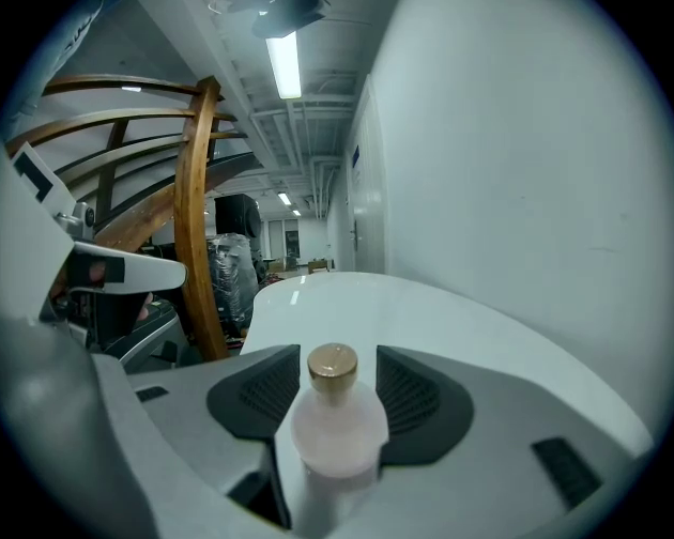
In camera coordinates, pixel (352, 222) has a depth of 68 inches.
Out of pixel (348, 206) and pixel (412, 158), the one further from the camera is pixel (348, 206).
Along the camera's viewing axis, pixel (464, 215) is 14 inches out.
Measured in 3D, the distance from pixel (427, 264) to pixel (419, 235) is 5 inches.
